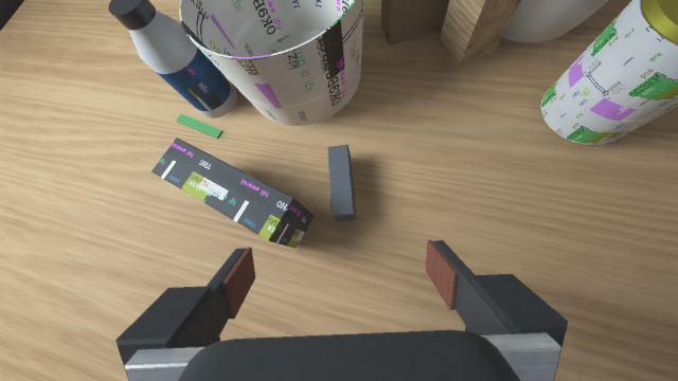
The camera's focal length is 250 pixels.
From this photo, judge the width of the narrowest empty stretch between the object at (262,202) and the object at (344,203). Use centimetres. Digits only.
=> 2
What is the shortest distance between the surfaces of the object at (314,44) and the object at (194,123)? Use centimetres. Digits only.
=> 5
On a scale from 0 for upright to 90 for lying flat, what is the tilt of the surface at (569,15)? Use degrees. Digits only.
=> 9
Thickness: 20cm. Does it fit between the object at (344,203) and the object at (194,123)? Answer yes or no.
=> no
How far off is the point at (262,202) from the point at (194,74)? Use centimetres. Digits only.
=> 16
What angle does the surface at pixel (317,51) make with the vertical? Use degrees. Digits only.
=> 6
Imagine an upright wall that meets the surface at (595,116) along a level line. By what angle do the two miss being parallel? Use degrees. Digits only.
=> 0
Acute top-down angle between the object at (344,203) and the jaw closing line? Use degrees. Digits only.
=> 88
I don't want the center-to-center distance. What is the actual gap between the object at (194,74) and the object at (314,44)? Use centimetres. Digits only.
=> 1
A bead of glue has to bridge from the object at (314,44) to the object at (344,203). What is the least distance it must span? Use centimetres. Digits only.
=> 5
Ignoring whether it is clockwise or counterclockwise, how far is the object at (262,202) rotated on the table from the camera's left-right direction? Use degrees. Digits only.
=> 29
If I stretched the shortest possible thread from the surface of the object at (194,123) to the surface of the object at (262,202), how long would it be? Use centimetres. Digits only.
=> 4
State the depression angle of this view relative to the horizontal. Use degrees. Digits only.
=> 70
